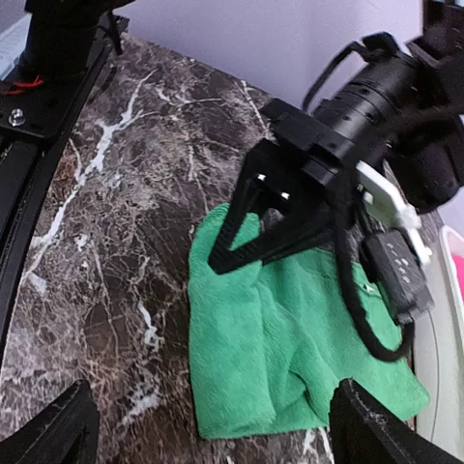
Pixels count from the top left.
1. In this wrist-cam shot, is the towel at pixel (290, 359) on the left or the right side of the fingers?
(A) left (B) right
B
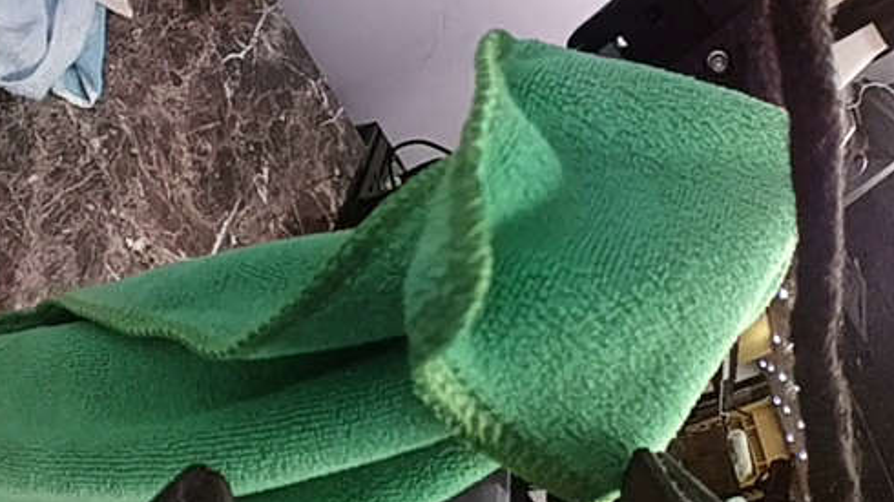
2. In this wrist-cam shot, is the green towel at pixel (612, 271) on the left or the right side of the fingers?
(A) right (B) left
A
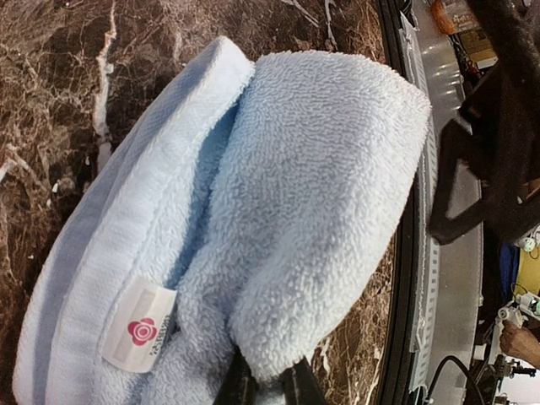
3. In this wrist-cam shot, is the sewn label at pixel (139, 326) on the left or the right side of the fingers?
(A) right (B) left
B
